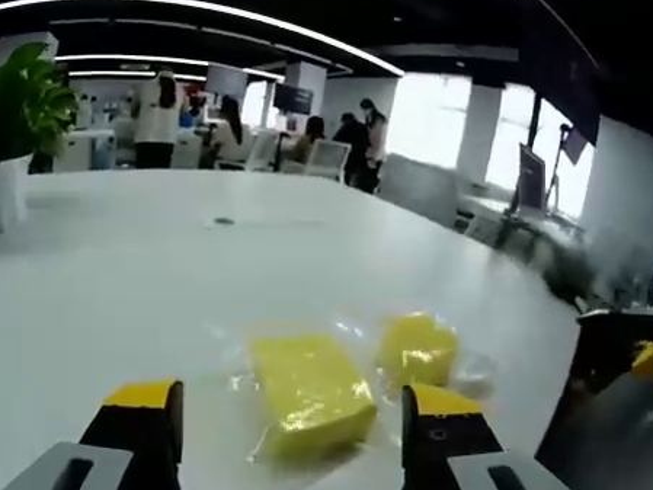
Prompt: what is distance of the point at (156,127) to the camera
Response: About 2.108 metres

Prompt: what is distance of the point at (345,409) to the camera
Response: About 0.175 metres

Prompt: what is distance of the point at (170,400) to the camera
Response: About 0.084 metres

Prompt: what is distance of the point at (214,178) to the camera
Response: About 0.932 metres

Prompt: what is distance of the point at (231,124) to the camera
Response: About 2.609 metres

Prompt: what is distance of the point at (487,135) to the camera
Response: About 4.178 metres

